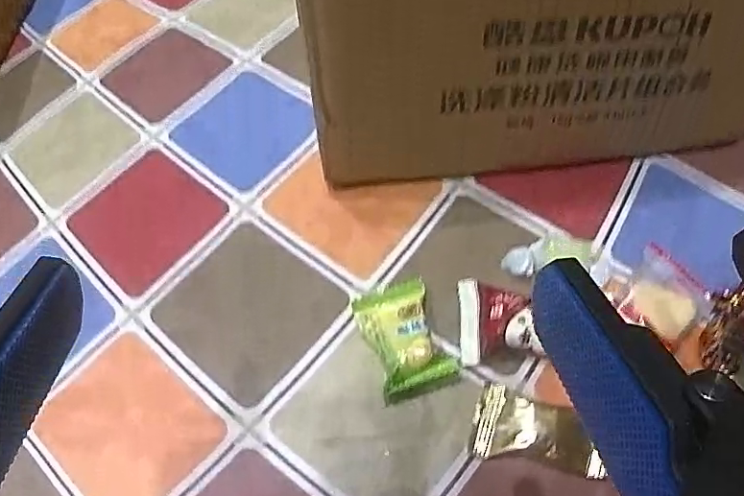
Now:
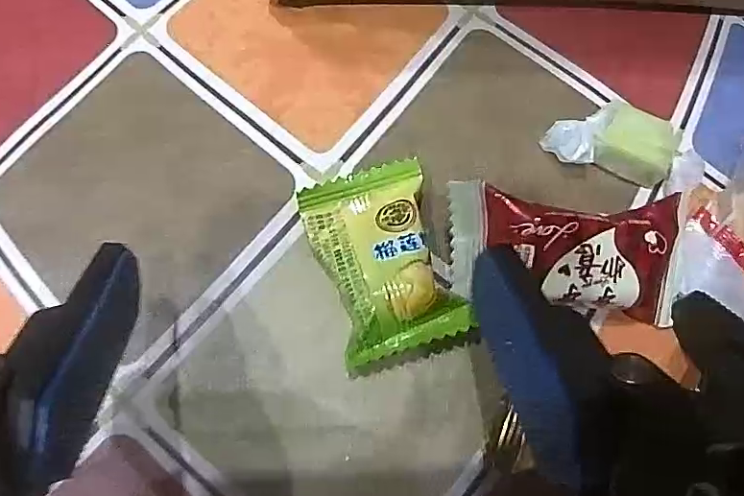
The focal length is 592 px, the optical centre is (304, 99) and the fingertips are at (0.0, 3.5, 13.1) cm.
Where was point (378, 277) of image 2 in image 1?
[399, 346]
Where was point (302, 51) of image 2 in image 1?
[349, 217]
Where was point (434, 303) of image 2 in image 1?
[432, 359]
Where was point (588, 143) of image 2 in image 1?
[529, 261]
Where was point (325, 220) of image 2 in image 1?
[368, 316]
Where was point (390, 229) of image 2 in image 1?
[405, 319]
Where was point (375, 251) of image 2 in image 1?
[397, 332]
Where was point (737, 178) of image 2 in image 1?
[637, 274]
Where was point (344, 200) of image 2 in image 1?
[379, 305]
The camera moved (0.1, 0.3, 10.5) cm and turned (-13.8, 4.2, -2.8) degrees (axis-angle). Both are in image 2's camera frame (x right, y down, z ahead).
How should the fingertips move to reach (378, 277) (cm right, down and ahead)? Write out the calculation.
Match in image 1: (399, 346)
Lens distortion: too large to triangulate
Depth by eye ≈ 12.4 cm
Right of the camera ≈ 1.6 cm
Down from the camera ≈ 3.9 cm
From the fingertips = (right, down, depth) - fingertips = (1.6, 3.9, 12.4) - (0.0, 3.5, 13.1) = (1.6, 0.4, -0.7) cm
Is that point where the fingertips would close? yes
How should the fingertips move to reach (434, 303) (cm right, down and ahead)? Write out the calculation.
Match in image 1: (432, 359)
Lens distortion: too large to triangulate
Depth by eye ≈ 12.4 cm
Right of the camera ≈ 2.9 cm
Down from the camera ≈ 4.5 cm
From the fingertips = (right, down, depth) - fingertips = (2.9, 4.5, 12.4) - (0.0, 3.5, 13.1) = (2.9, 1.0, -0.7) cm
Is that point where the fingertips would close? maybe
